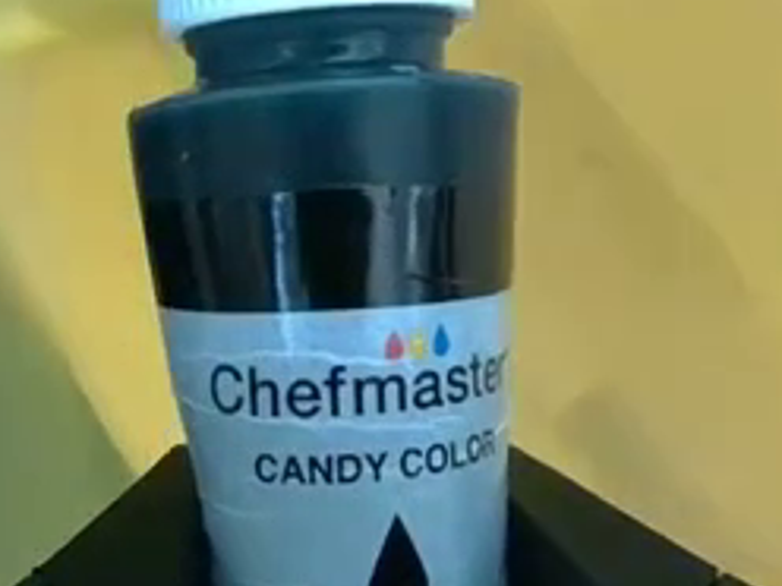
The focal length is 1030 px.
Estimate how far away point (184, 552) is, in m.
0.081
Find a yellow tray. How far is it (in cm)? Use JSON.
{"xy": [745, 360], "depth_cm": 18.8}
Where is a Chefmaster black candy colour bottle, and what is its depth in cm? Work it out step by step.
Position in the image: (329, 155)
Opposite edges: (165, 333), (509, 333)
Size in the image = 509 - 165 = 344 px
Physical size ~ 2.9 cm
Depth = focal length * physical size / size in the image = 1030 * 2.9 / 344 = 8.7 cm
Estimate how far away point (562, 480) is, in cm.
9.4
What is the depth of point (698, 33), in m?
0.180
